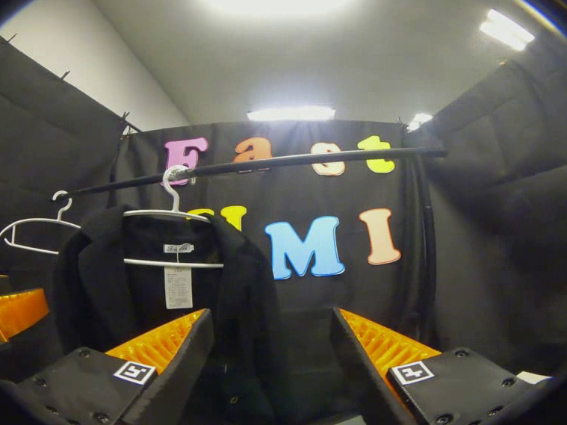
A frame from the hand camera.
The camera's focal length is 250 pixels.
Tell which is farther away: the surface at [140, 281] or the surface at [344, 143].
(a) the surface at [140, 281]
(b) the surface at [344, 143]
Answer: (b)
I'm trying to figure out if the surface at [109, 180] or the surface at [323, 69] is closer to the camera. Which?
(a) the surface at [109, 180]
(b) the surface at [323, 69]
Answer: (a)
When you look at this picture and think about how far things are from the camera, which would you say is nearer, the surface at [137, 155] or the surface at [252, 72]?
(a) the surface at [137, 155]
(b) the surface at [252, 72]
Answer: (a)
